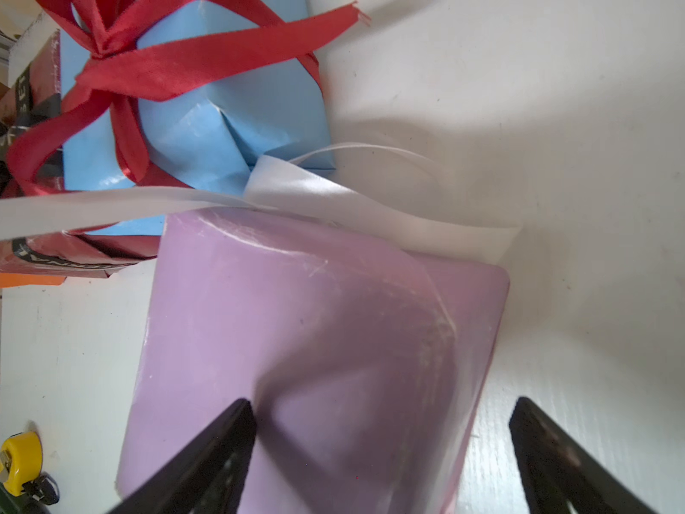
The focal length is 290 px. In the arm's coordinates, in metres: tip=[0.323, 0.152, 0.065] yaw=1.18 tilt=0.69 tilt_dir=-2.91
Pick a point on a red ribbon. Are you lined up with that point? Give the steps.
Red ribbon: at (125, 73)
Going straight down, the gripper lands at: (381, 415)
Offset right in the image ~ -0.100 m
Offset up in the image ~ 0.118 m
Image right, in the arm's axes = (cos(yaw), sin(yaw)) = (cos(1.18), sin(1.18)) = (0.381, 0.925)
Image up, in the arm's axes = (-sin(yaw), cos(yaw)) = (-0.925, 0.381)
Move = offset right * image right + offset up * image up = -0.100 * (0.381, 0.925) + 0.118 * (-0.925, 0.381) = (-0.147, -0.048) m
Goal = tip + move = (0.323, 0.152) + (-0.147, -0.048) = (0.176, 0.104) m
Distance to move = sqrt((-0.147)**2 + (-0.048)**2) = 0.155 m
Lined up (within 0.02 m)? 0.155 >= 0.02, so no
